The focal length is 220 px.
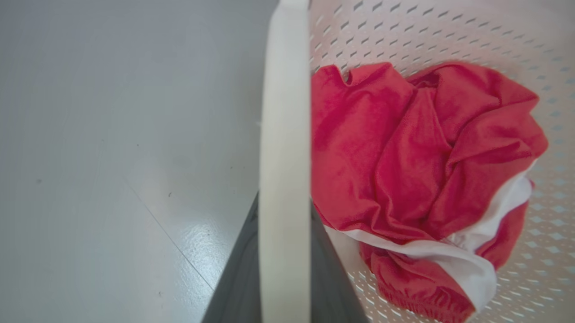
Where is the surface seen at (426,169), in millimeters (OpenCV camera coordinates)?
(112, 12, 171)

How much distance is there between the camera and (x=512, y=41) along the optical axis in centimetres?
14.7

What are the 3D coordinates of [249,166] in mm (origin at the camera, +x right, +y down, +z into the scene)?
(-36, 12, 217)

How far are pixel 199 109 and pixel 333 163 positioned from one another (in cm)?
13.9

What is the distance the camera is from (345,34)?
15.4 cm

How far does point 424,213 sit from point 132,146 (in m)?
0.26

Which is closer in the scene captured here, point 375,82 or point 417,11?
point 417,11

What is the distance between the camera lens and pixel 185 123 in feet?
0.70

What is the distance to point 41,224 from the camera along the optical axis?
0.19 meters

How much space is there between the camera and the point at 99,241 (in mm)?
200

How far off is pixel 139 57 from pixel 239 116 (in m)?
0.11

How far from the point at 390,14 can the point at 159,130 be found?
213 millimetres

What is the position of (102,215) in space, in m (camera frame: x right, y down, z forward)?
(-0.171, 0.057, 0.201)

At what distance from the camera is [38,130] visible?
0.606 feet

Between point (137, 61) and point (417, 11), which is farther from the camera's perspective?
point (137, 61)

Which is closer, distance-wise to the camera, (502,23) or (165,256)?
(502,23)

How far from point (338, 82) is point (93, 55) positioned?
0.22m

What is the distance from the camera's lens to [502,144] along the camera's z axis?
0.481 ft

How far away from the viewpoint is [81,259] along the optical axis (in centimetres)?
19.7

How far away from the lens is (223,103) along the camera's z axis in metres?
0.22

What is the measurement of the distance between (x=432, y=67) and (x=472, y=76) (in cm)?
3.0
